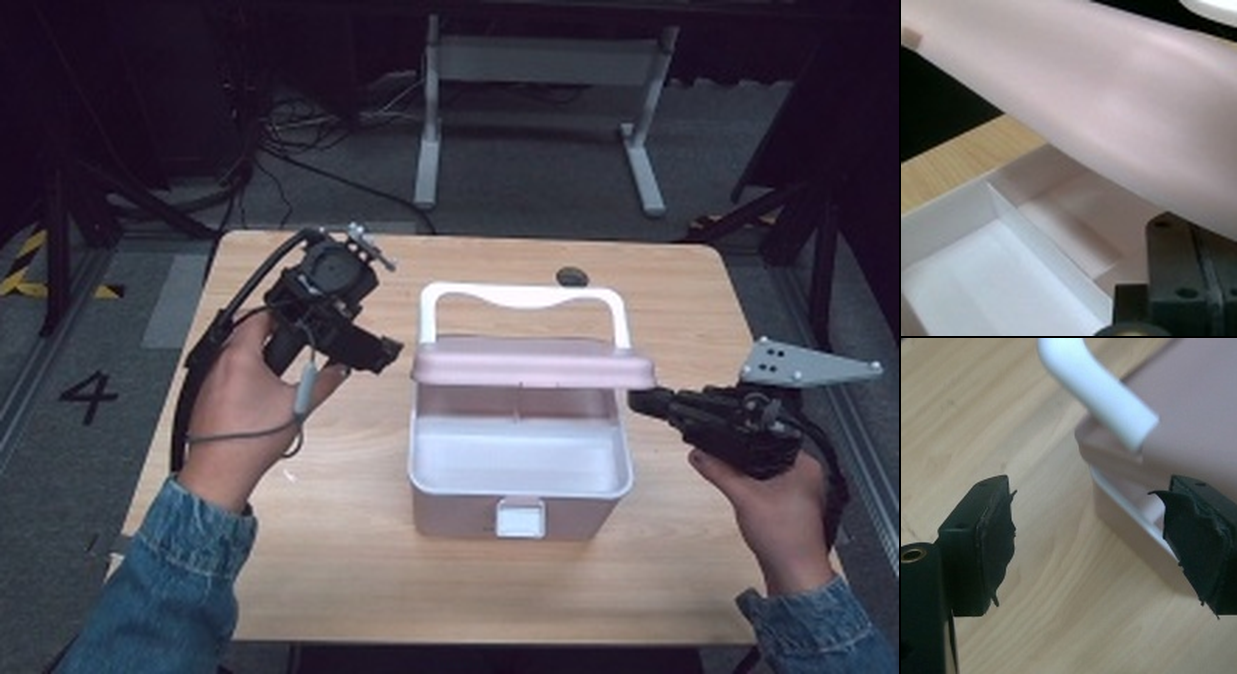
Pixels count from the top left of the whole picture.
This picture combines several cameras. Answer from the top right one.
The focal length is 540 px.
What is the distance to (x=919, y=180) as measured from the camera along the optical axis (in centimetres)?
58.1

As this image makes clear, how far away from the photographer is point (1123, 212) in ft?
0.95

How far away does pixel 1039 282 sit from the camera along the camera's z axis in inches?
10.29

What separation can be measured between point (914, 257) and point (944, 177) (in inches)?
11.23

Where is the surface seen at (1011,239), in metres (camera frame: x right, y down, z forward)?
(-0.029, 0.039, 0.292)

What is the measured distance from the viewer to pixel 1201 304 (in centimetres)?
7.3

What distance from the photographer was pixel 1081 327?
23.1cm

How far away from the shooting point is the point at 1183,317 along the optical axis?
0.242ft

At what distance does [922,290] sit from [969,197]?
54 mm

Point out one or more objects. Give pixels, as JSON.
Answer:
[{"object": "lifted pink lid", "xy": [1143, 113]}]

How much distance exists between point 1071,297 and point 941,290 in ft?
0.23

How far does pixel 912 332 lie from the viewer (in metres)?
0.25

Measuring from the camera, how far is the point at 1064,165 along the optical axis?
324 mm

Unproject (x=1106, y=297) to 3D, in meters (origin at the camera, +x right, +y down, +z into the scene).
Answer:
(0.015, 0.052, 0.214)

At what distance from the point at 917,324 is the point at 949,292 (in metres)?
0.02
